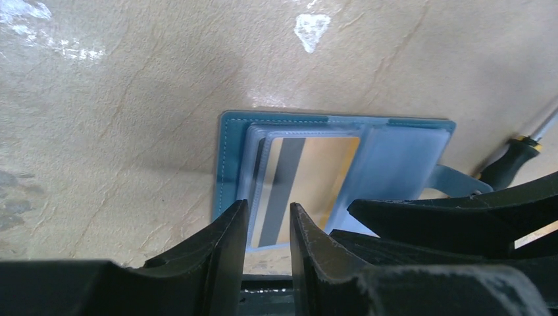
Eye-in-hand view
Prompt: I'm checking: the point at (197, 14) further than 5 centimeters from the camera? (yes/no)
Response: Yes.

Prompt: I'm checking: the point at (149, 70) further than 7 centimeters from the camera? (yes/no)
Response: Yes.

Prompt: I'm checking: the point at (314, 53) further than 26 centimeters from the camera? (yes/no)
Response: No.

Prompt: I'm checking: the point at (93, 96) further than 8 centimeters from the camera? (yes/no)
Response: Yes.

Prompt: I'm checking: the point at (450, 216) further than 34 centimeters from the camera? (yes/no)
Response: No.

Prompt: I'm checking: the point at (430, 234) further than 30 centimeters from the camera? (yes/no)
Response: No.

